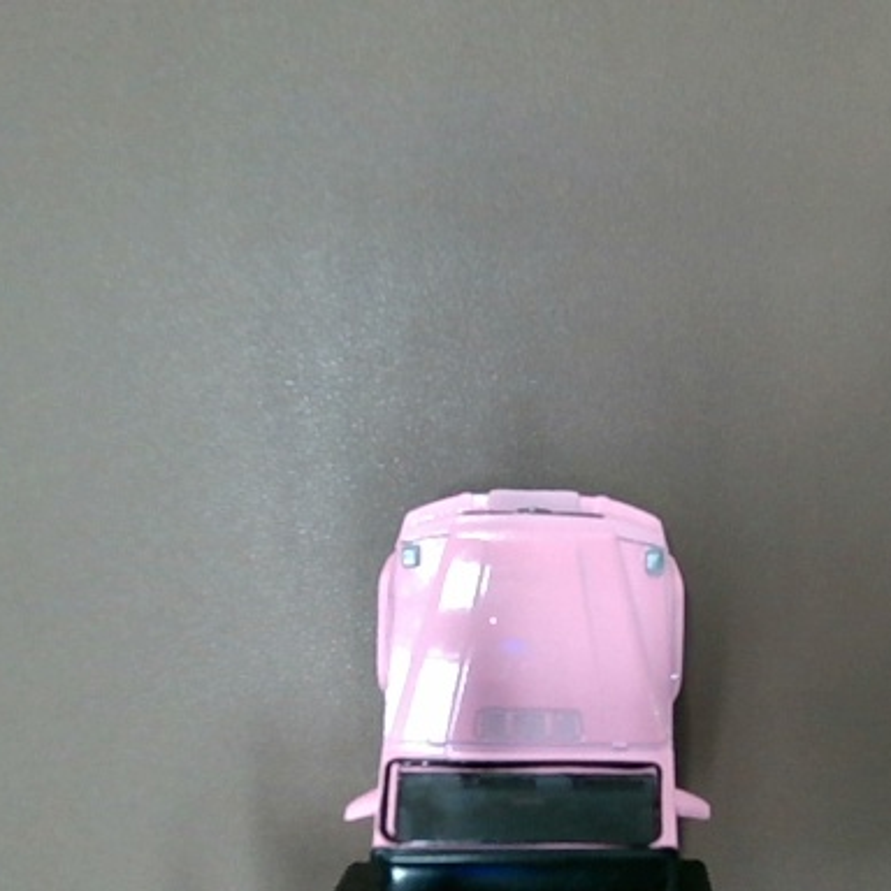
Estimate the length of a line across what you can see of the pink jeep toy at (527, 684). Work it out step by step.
True size ≈ 5.7 cm
Edge pixels: (527, 493), (527, 845)
Apparent size = 845 − 493 = 352 px
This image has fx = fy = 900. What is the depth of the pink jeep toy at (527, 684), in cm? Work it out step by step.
Depth = focal length × true size / apparent size = 900 × 5.7 / 352 = 14.6 cm
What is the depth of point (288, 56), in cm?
16.4
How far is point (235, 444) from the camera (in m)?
0.166
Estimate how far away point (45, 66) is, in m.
0.163
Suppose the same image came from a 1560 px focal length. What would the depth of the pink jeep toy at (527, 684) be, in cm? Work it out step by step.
Depth = focal length × true size / apparent size = 1560 × 5.7 / 352 = 25.3 cm
